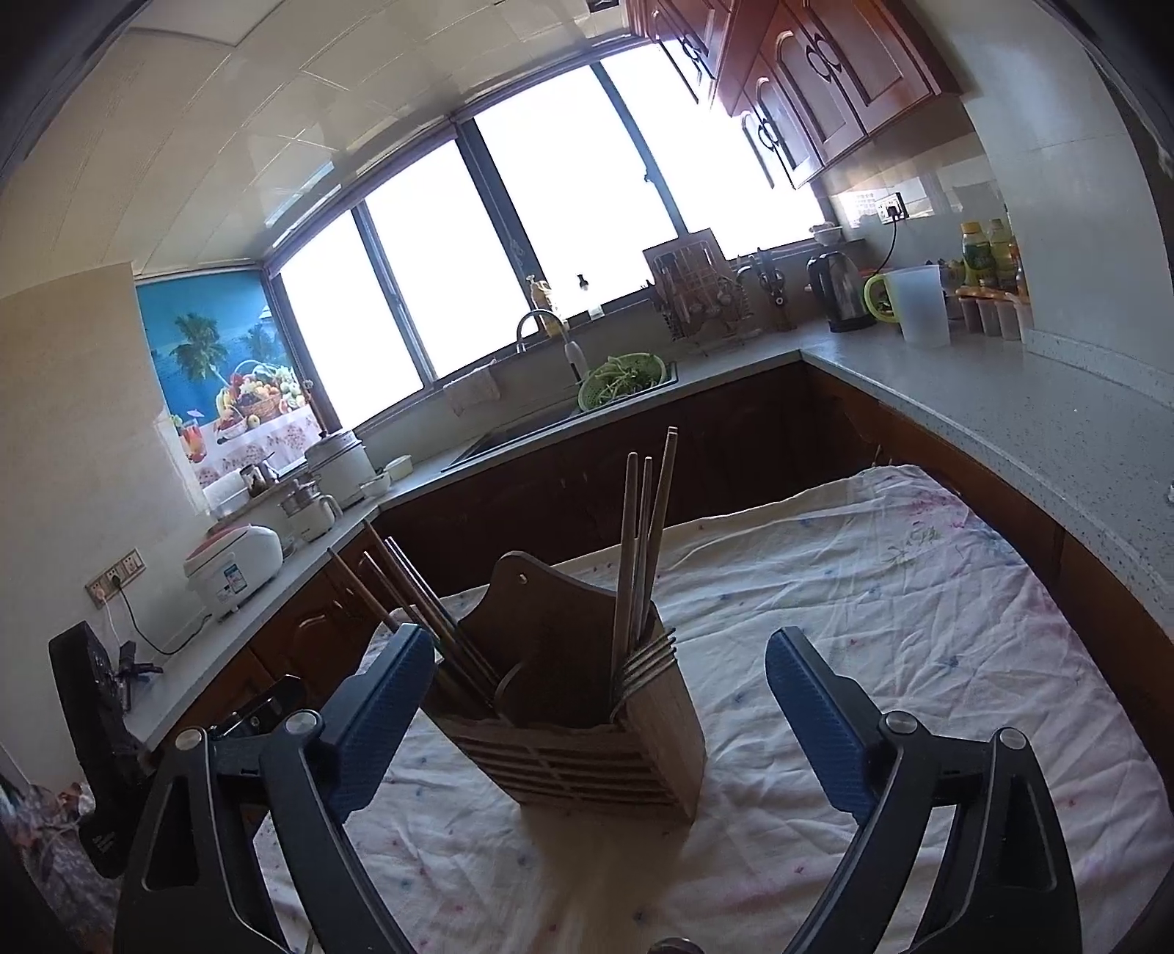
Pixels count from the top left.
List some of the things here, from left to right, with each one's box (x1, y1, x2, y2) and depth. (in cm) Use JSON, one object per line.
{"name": "white rice cooker", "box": [183, 525, 283, 618], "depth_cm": 97.9}
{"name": "white rice cooker", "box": [305, 430, 376, 509], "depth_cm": 162.5}
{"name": "wooden cutting board", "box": [459, 552, 616, 728], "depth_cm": 26.3}
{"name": "green colander", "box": [578, 353, 668, 411], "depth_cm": 141.6}
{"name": "black electric kettle", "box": [808, 250, 876, 332], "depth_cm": 99.6}
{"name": "clear plastic pitcher", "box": [864, 265, 950, 348], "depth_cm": 64.9}
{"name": "power outlet", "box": [876, 192, 910, 223], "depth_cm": 98.7}

